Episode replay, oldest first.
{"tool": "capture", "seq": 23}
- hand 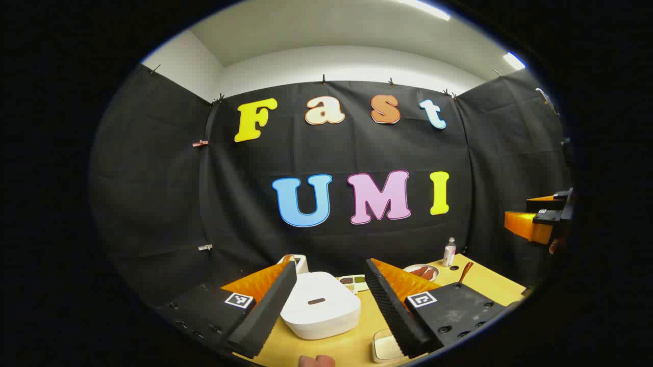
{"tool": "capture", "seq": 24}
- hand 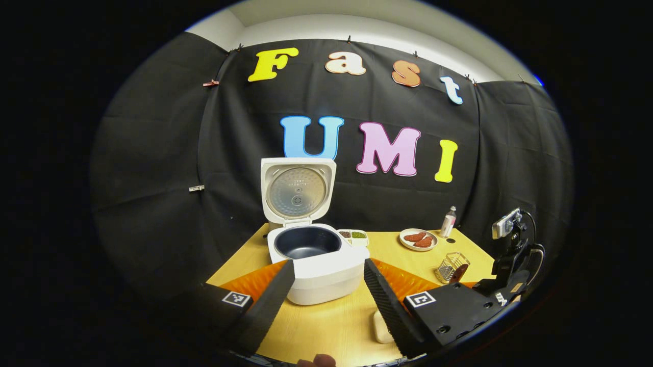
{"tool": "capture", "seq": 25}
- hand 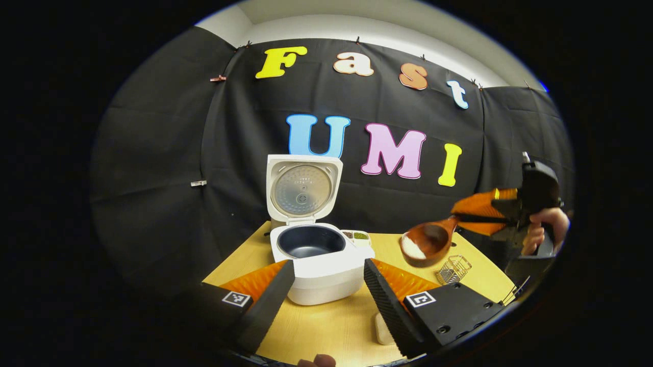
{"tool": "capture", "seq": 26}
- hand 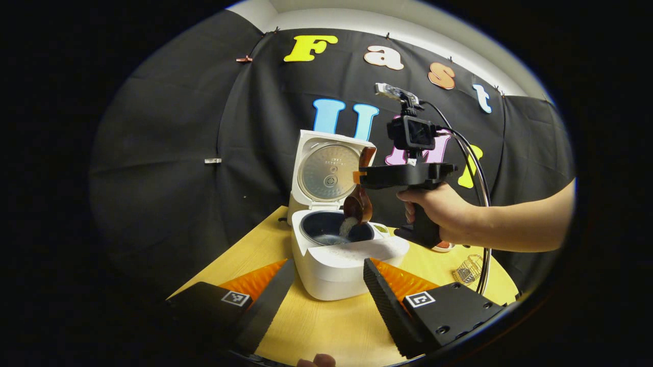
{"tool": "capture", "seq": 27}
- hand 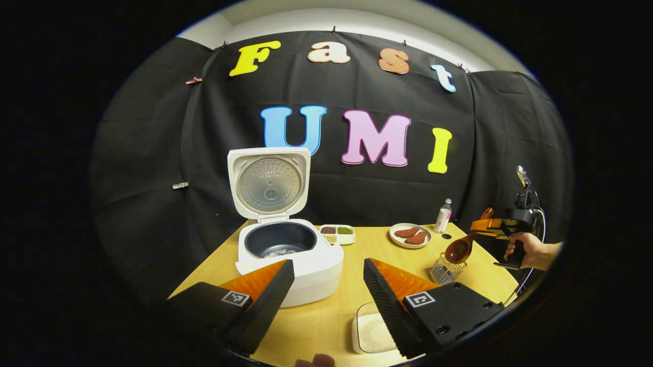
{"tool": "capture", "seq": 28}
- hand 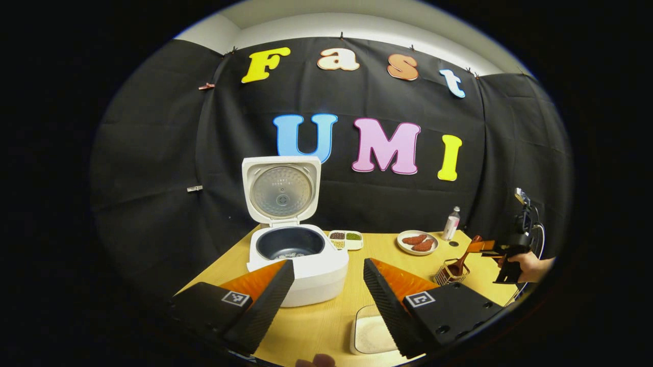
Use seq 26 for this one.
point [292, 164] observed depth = 79.6cm
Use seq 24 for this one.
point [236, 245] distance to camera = 88.3cm
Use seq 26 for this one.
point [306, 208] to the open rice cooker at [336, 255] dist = 28.1cm
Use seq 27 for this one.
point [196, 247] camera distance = 70.2cm
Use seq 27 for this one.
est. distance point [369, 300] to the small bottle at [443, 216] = 55.3cm
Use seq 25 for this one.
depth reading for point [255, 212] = 86.3cm
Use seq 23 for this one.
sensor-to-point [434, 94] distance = 77.9cm
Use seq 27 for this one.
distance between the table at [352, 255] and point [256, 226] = 34.2cm
